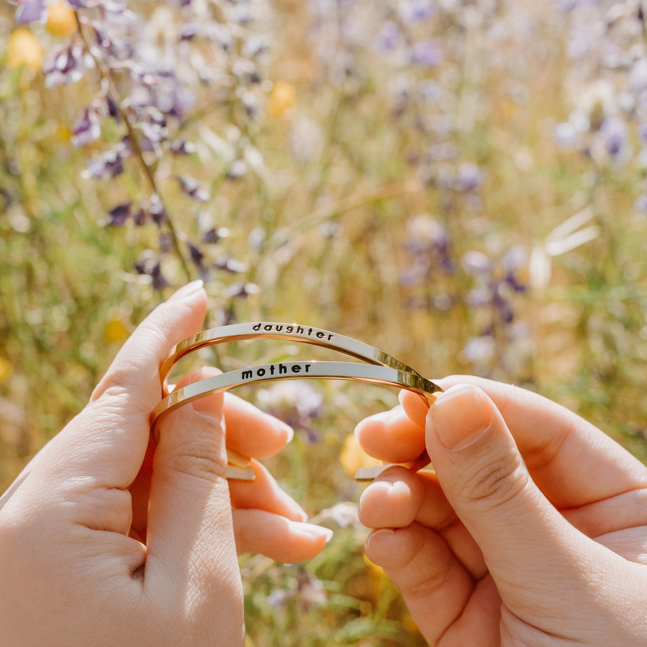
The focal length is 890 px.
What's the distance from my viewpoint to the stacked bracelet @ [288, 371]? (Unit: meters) The stacked bracelet @ [288, 371] sits about 0.182 m away.
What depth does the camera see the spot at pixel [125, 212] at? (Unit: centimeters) Close to 22.6 cm.
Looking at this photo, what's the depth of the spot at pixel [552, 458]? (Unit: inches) Maybe 8.8 in.
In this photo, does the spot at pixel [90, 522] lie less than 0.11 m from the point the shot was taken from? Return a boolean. False
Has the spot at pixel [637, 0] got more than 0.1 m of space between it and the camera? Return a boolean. True
